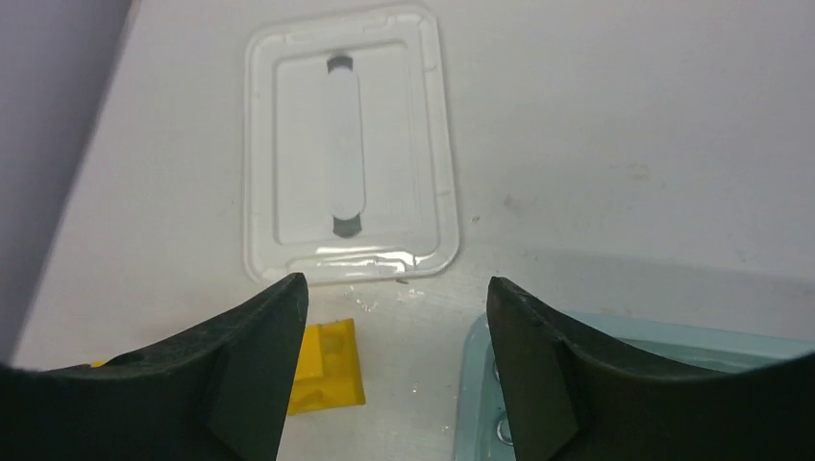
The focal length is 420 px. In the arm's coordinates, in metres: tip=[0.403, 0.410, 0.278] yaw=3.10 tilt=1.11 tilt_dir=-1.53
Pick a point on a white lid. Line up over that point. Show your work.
White lid: at (352, 216)
Going straight down, the gripper lands at: (440, 311)
Offset right in the image ~ -0.086 m
Offset up in the image ~ 0.095 m
Image right, in the arm's axes = (cos(yaw), sin(yaw)) = (cos(3.10), sin(3.10)) = (-0.999, 0.042)
Image up, in the arm's axes = (-sin(yaw), cos(yaw)) = (-0.042, -0.999)
Move = offset right * image right + offset up * image up = -0.086 * (-0.999, 0.042) + 0.095 * (-0.042, -0.999) = (0.082, -0.099) m
Goal = tip + move = (0.403, 0.410) + (0.082, -0.099) = (0.485, 0.311) m
Distance to move = sqrt(0.082**2 + (-0.099)**2) = 0.129 m
Lined up to begin with (within 0.02 m)? 0.129 >= 0.02, so no
